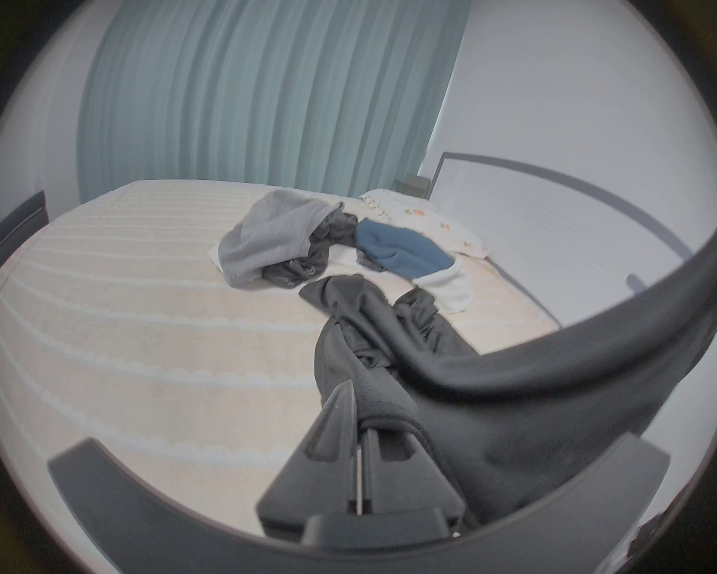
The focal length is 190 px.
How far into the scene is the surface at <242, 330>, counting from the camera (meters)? 0.217 m.
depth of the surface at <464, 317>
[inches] 14.5 in.
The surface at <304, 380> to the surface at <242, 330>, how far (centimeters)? 10.1 cm.
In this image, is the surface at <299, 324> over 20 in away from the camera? No.
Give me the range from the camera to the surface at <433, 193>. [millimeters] 1139 mm.
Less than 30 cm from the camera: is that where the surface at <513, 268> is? No.
